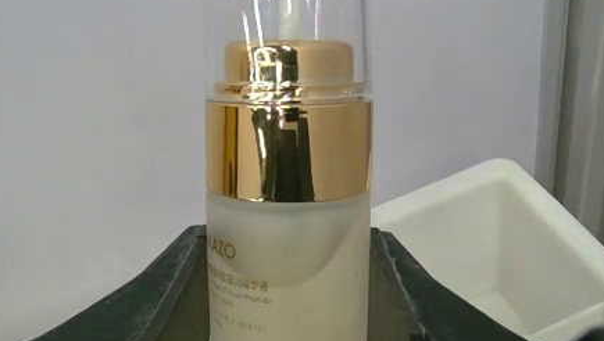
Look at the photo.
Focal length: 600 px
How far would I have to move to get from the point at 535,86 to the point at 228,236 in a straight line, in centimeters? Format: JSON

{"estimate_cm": 14.7}

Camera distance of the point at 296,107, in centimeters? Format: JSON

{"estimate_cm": 11.8}

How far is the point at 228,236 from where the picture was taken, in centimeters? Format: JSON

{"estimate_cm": 12.4}

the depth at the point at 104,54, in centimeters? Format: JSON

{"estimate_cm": 17.2}

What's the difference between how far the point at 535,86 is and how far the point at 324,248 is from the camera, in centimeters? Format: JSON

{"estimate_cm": 9.8}

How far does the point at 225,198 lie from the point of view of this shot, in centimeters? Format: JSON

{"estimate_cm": 12.3}

